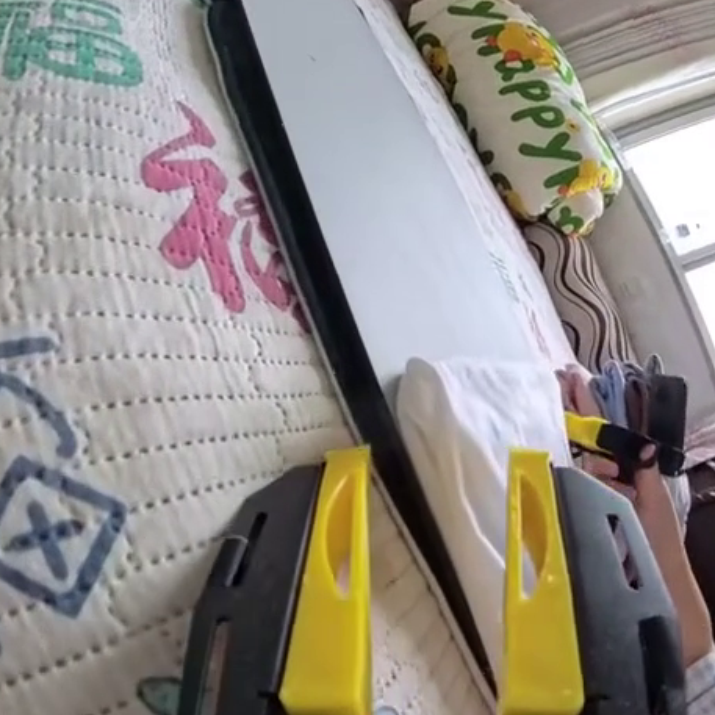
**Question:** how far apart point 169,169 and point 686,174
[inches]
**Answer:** ~106.9 in

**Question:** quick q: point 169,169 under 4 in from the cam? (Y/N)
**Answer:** N

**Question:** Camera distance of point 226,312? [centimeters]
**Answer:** Around 17.9 cm.

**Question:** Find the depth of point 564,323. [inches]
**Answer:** I'd estimate 65.0 in.

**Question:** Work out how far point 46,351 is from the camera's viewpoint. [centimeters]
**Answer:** Roughly 11.5 cm.

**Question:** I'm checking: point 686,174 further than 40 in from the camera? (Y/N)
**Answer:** Y

